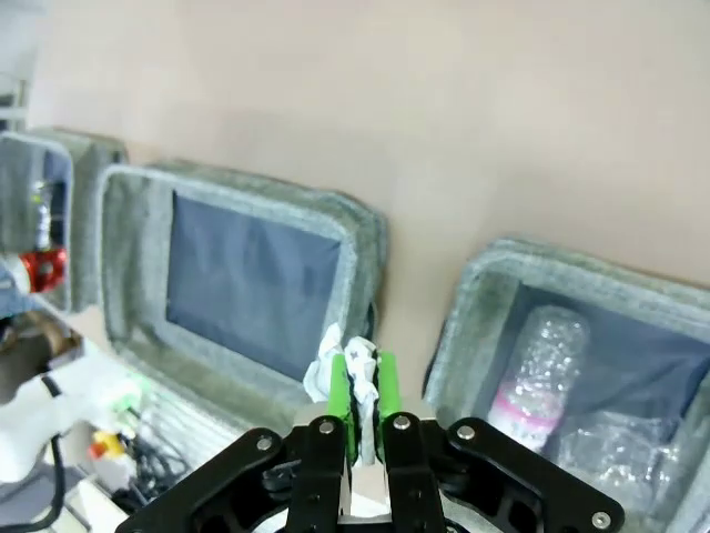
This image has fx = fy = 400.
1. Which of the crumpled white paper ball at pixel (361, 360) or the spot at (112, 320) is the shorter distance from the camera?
the crumpled white paper ball at pixel (361, 360)
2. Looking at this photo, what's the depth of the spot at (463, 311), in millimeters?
around 266 mm
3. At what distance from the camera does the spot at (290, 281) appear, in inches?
around 15.3 in
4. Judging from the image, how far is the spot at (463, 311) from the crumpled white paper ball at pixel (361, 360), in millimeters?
around 147 mm
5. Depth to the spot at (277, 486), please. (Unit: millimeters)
around 95 mm
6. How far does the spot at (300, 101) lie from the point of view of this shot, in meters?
around 0.351 m
